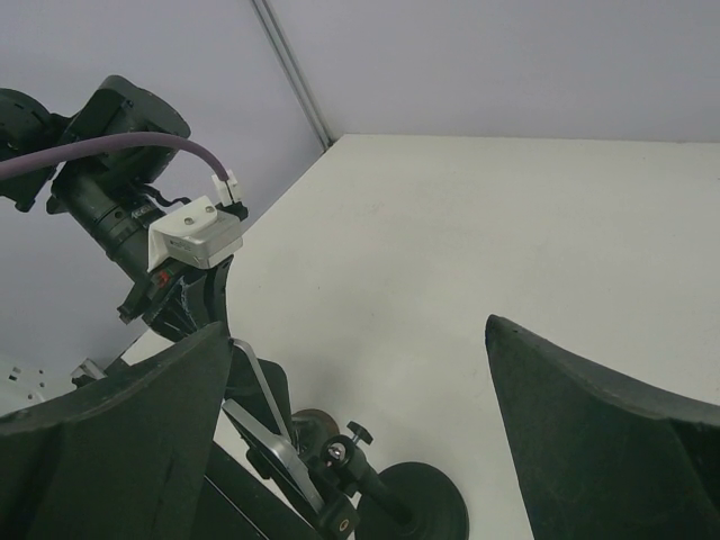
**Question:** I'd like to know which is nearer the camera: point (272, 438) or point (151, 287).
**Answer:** point (272, 438)

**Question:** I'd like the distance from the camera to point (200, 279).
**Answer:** 347 mm

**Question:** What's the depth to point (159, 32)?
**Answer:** 817 mm

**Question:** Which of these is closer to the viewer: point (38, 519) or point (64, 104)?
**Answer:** point (38, 519)

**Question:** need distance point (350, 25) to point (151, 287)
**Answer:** 718 mm

